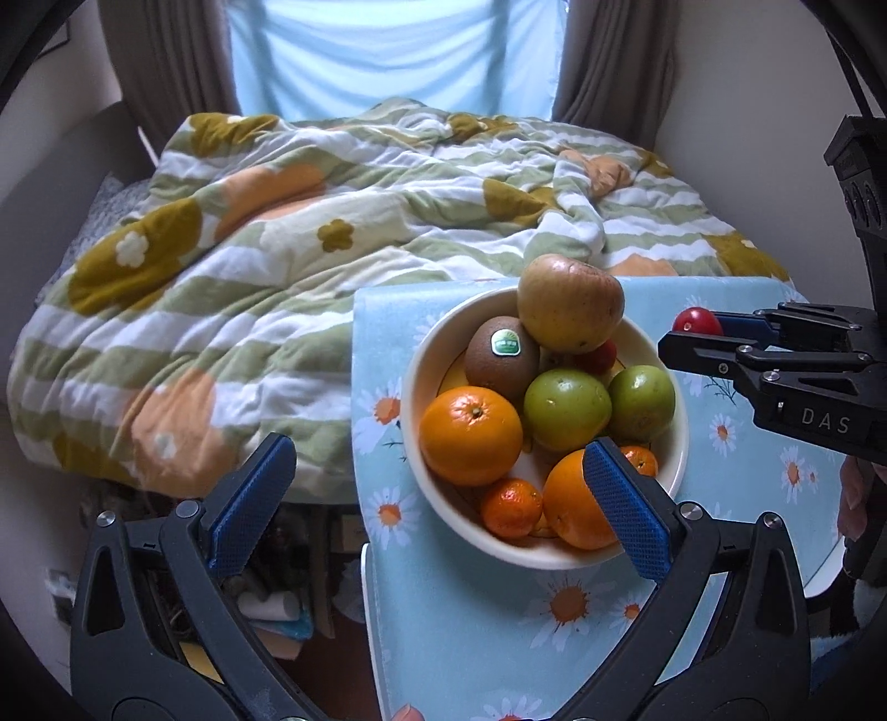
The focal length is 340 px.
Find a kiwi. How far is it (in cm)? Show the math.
Position in the image: (503, 354)
Opposite edges: (470, 341), (538, 370)
Apparent size = sqrt((538 - 470)**2 + (370 - 341)**2) = 74 px
True size ~ 4.8 cm
Distance = focal length * true size / apparent size = 340 * 4.8 / 74 = 22.1 cm
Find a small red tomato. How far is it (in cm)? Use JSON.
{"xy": [694, 319], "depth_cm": 13.7}
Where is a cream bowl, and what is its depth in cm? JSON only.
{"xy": [436, 361], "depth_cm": 22.9}
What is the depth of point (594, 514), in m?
0.14
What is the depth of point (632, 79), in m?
0.92
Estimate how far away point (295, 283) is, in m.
0.56
